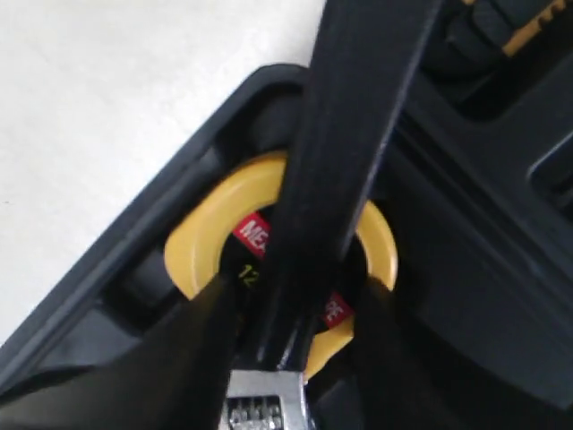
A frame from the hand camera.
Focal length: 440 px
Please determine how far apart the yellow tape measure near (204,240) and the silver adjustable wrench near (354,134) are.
43 mm

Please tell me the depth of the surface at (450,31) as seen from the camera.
101 mm

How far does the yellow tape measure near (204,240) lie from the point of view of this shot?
105 mm

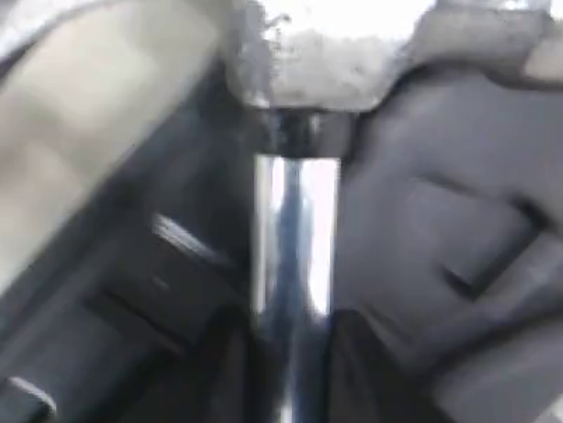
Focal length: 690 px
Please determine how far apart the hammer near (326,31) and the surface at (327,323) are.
44 mm

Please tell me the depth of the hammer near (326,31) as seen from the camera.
91 mm

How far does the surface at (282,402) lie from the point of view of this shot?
105 mm

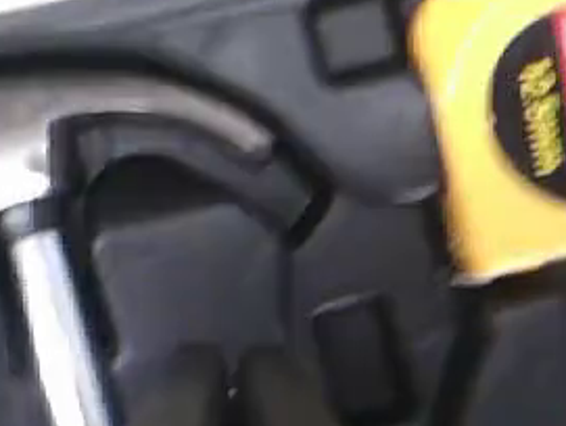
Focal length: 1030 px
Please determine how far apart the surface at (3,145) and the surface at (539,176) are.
98 mm

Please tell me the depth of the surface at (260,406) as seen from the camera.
99 mm

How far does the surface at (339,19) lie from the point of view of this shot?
196 mm

